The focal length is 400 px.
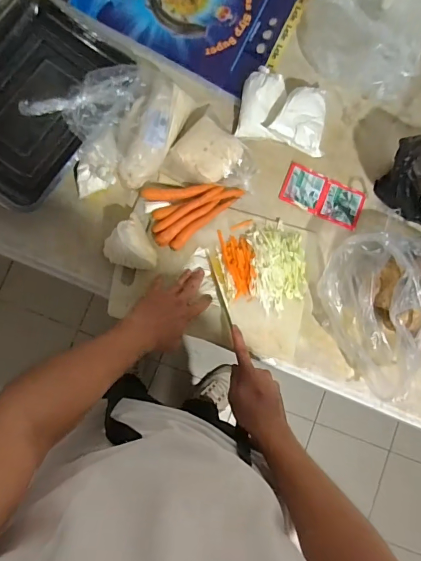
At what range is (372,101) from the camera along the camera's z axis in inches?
29.86

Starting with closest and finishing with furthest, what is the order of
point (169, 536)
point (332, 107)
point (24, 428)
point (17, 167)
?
point (169, 536) → point (24, 428) → point (17, 167) → point (332, 107)

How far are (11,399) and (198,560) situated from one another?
0.20 meters

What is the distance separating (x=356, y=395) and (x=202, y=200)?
43.7 cm

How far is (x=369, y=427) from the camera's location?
1414 mm

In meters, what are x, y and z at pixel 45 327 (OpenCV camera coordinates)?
(-0.580, 0.165, 1.393)

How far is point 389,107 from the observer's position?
0.76 metres

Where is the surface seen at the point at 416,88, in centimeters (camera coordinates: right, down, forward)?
(41.7, -39.0, 80.5)

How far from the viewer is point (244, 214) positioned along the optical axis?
712 mm

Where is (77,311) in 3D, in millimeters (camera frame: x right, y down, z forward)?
(-474, 109, 1411)

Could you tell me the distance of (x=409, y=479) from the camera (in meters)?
1.40

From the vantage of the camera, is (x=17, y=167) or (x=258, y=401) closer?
(x=258, y=401)

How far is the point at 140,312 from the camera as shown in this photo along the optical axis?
1.841ft

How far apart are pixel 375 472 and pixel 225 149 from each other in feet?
4.22

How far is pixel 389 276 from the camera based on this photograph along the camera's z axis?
26.26 inches

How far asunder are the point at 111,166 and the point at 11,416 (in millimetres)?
432

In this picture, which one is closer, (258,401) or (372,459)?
(258,401)

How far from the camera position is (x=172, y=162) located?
27.16 inches

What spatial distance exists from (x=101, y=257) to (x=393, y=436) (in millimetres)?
1253

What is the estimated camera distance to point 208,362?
1.37 m

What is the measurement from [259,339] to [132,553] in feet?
1.59

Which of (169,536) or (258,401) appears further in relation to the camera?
(258,401)

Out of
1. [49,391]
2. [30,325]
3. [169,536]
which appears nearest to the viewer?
[169,536]
